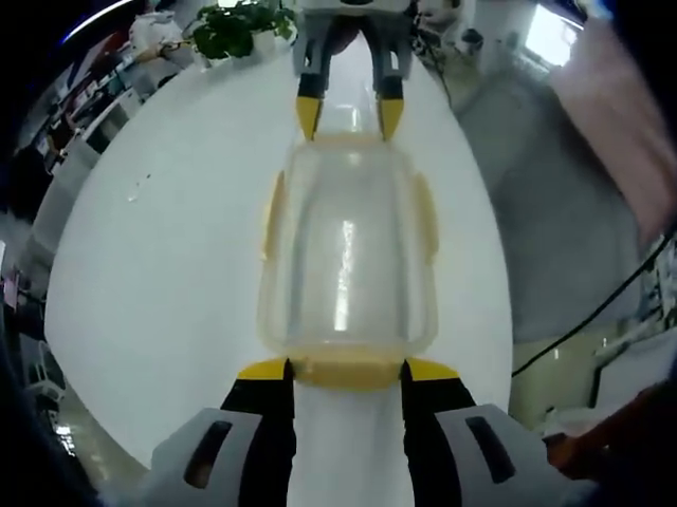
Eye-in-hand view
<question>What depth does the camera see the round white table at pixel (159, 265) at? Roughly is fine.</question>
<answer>23 cm.</answer>
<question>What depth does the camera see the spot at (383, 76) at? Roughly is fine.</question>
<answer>15 cm.</answer>
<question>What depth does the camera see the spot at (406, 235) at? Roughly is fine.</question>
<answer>21 cm.</answer>
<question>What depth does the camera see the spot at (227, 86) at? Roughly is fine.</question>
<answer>43 cm.</answer>
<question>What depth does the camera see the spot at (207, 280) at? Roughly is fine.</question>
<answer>22 cm.</answer>
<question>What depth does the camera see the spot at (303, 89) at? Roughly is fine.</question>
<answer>16 cm.</answer>
